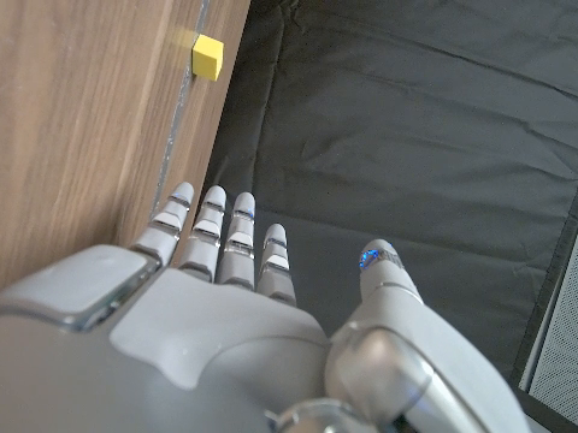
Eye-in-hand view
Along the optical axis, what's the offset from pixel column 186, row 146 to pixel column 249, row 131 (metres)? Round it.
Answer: 0.22 m
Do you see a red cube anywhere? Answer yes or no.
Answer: No
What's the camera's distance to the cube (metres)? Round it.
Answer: 0.26 m
